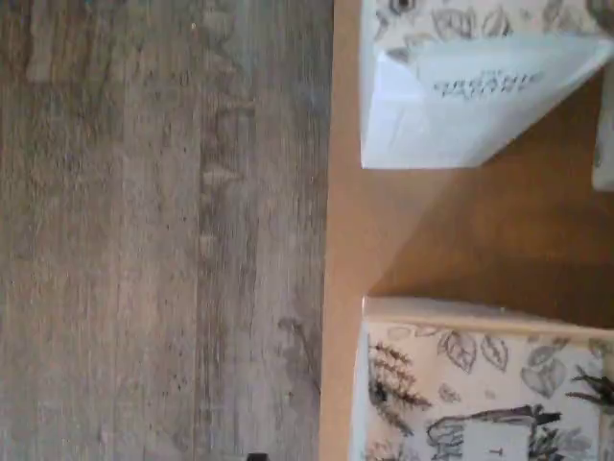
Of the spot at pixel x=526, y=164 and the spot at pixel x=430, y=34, the spot at pixel x=526, y=164 is lower.
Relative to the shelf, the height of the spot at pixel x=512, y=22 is 0.19 m.
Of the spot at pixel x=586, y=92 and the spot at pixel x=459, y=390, the spot at pixel x=459, y=390 is higher.
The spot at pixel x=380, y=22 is 0.18 m above the shelf.
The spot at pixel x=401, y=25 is 0.18 m above the shelf.
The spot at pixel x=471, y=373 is 0.19 m above the shelf.
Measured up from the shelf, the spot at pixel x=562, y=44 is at 0.18 m.
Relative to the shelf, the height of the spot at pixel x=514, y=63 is 0.18 m.
